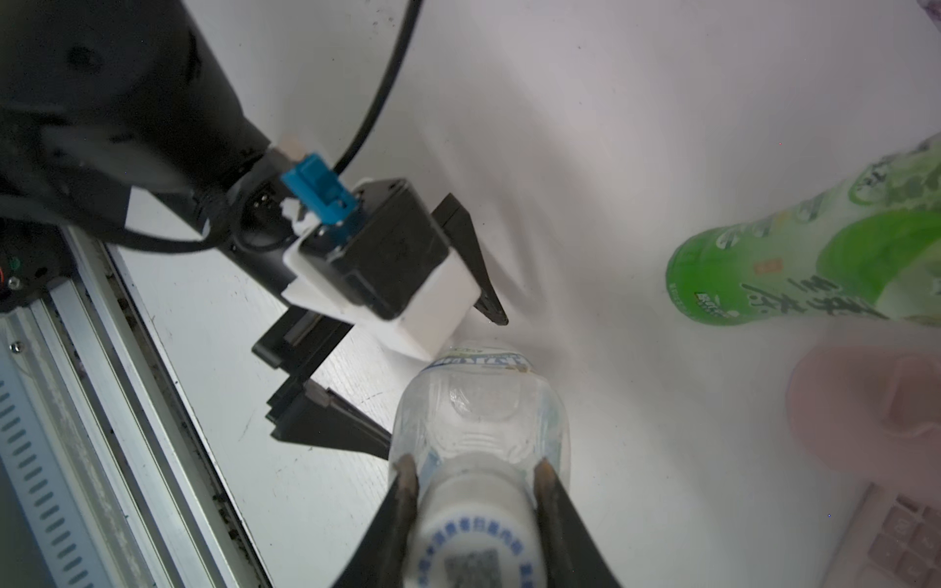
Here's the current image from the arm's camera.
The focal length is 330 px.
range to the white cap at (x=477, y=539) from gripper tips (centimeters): 2.8
